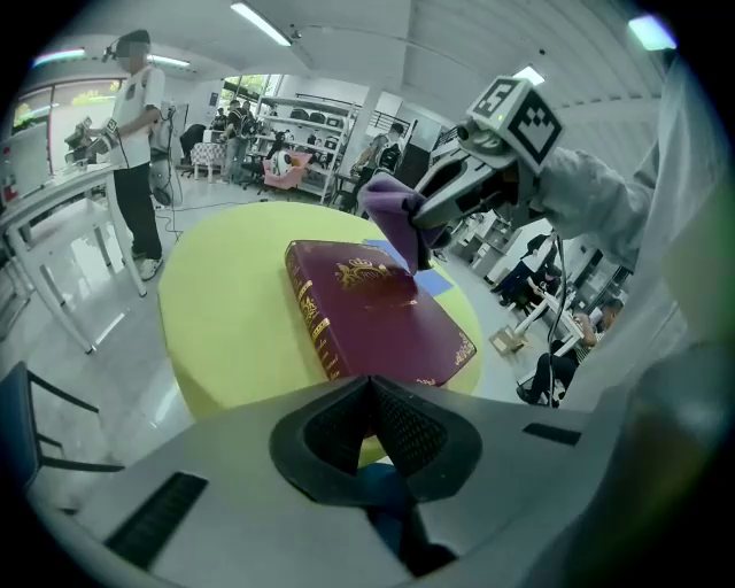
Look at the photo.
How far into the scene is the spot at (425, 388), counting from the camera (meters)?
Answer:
0.086 m
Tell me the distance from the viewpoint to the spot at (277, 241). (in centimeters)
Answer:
27.9 cm
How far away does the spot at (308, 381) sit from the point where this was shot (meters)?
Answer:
0.134 m
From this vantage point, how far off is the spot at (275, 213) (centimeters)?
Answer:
36.6 cm
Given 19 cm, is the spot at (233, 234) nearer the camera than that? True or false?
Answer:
False
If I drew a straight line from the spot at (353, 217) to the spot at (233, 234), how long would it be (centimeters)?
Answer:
38.2 cm
